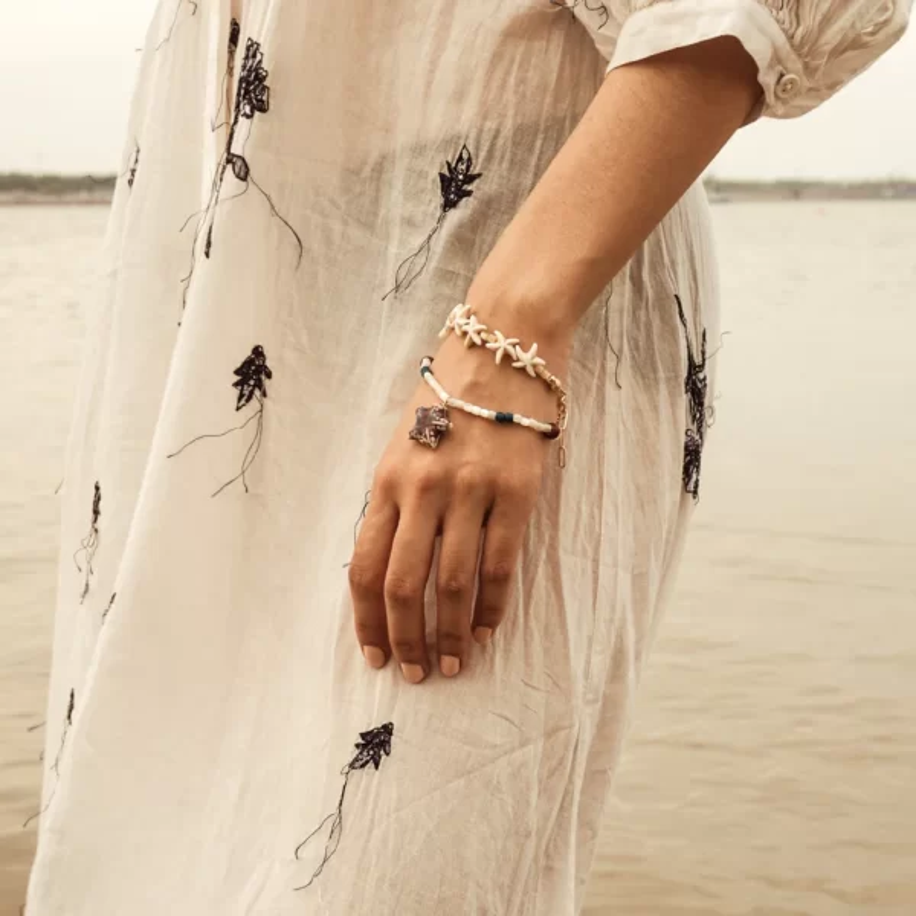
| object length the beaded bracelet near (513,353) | 0.07 m. |
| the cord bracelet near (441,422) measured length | 0.07 m. |
